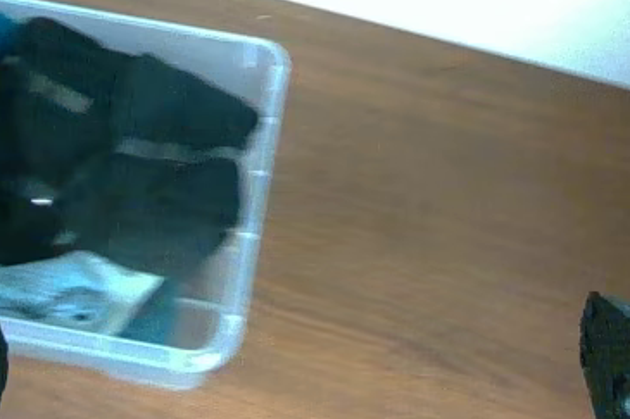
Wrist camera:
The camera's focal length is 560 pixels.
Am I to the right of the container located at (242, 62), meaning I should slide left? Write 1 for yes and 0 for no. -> 1
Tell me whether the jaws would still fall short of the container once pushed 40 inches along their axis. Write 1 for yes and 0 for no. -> 0
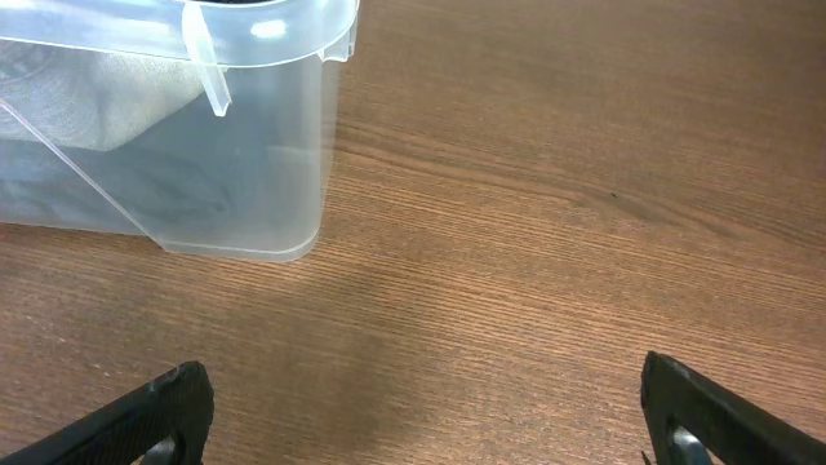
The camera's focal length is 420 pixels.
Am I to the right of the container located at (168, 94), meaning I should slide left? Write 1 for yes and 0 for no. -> 1
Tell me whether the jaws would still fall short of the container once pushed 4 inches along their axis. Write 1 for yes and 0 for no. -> 0
